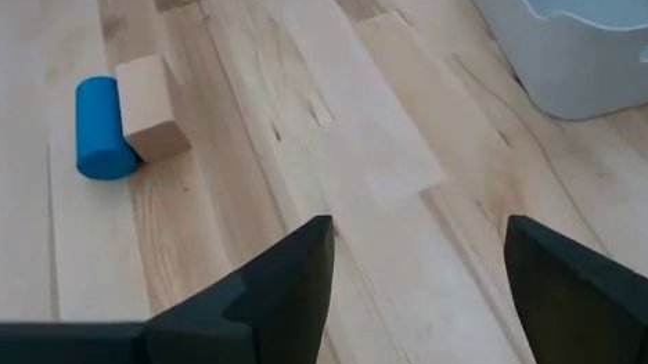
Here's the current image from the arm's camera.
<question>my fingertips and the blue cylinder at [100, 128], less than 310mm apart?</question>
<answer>yes</answer>
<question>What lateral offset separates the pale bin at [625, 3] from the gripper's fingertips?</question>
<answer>right by 172mm</answer>
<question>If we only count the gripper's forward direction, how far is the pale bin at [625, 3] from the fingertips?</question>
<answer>259mm</answer>
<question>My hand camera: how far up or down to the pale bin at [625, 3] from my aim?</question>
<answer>up by 48mm</answer>
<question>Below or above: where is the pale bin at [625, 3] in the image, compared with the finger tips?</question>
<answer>above</answer>
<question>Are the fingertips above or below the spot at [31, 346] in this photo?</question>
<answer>above</answer>
